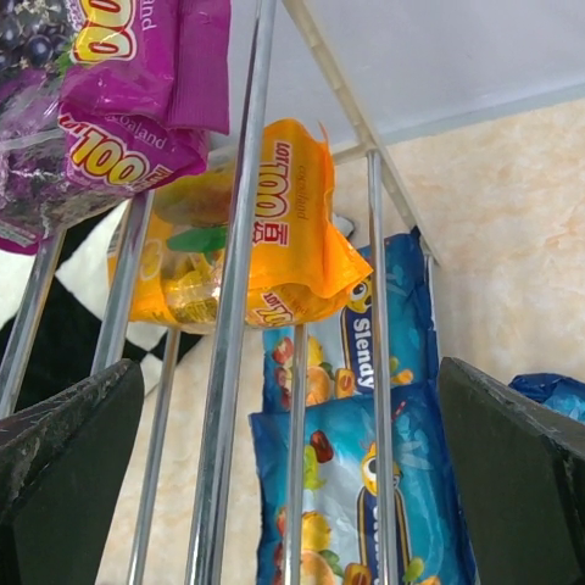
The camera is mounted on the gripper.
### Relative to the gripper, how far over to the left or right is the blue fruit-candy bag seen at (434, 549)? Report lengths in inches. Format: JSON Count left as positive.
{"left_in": -4.0}

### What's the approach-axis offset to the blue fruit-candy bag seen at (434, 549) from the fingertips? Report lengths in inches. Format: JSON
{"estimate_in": 1.0}

